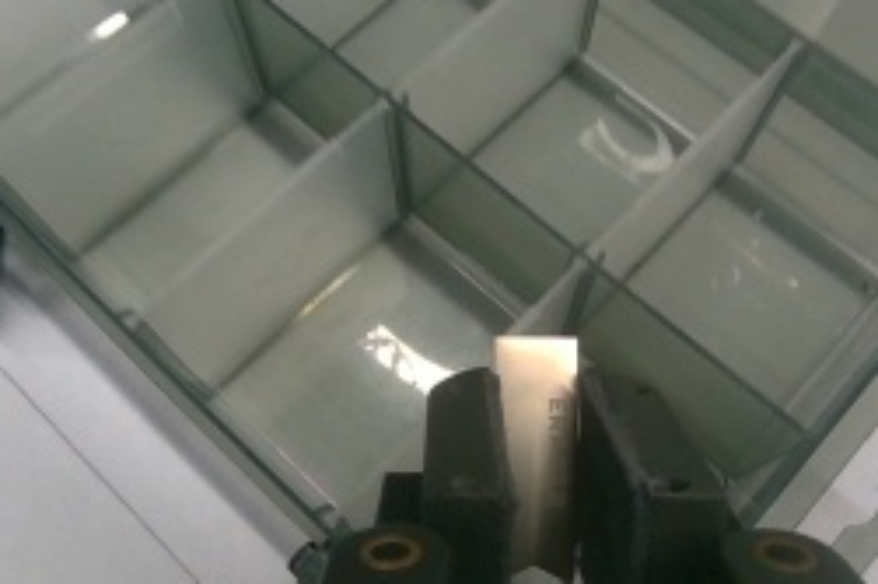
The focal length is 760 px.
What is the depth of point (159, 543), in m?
0.16
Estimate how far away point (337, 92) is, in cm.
15.7
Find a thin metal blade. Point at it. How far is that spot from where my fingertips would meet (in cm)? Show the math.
Where the fingertips would meet: at (527, 442), depth ≈ 11.2 cm
Thin metal blade: at (533, 438), depth ≈ 9.6 cm
Forward = object depth - fingertip depth = 9.6 - 11.2 = -1.6 cm
Right of the fingertips ≈ 0.0 cm
Down from the fingertips ≈ -0.1 cm
Straight-line distance = √(forward² + right² + down²) = √((-1.6)² + 0.0² + (-0.1)²) = 1.6 cm
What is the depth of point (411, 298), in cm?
17.3
